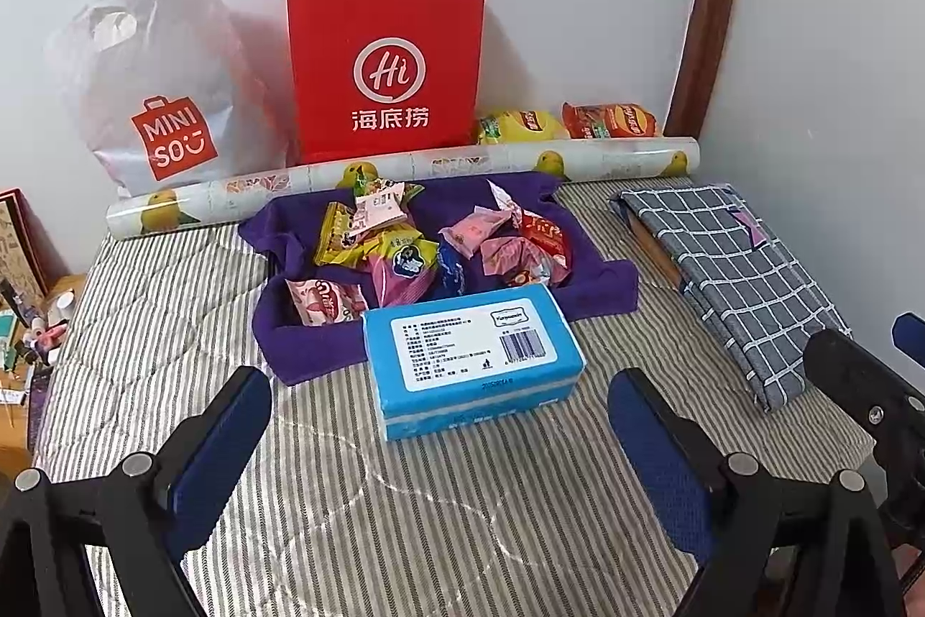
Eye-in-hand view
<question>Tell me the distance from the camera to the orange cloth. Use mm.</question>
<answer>orange cloth not found</answer>
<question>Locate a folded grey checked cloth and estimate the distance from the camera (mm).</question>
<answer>[734, 275], 445 millimetres</answer>
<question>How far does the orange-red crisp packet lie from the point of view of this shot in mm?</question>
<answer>678 millimetres</answer>
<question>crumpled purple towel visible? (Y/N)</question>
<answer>Y</answer>
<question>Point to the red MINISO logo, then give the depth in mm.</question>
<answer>[174, 139], 445 millimetres</answer>
